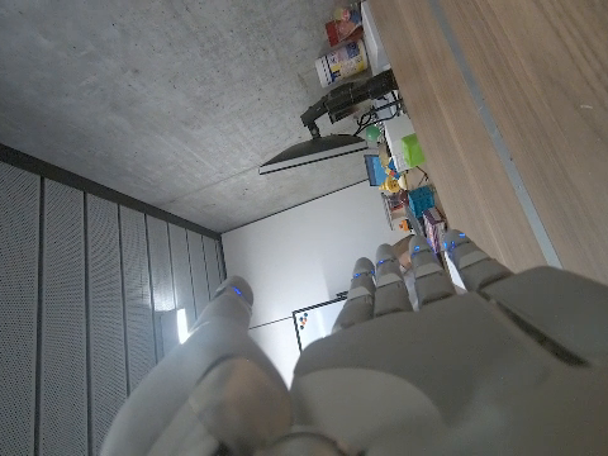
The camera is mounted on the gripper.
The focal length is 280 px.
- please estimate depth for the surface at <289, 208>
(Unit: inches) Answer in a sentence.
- In this image, the depth of the surface at <289, 208> is roughly 98.2 in.
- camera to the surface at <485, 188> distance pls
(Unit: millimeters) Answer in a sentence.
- Relative to the camera, the surface at <485, 188> sits at a depth of 335 mm.
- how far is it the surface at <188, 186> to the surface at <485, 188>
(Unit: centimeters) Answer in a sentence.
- Taking depth into account, the surface at <188, 186> and the surface at <485, 188> are 182.9 cm apart.
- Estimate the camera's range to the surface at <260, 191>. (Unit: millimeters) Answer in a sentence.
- From the lens, the surface at <260, 191> is about 2145 mm away.
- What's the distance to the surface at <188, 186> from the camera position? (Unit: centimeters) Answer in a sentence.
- The range from the camera to the surface at <188, 186> is 187.0 cm.
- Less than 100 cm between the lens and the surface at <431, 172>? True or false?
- true
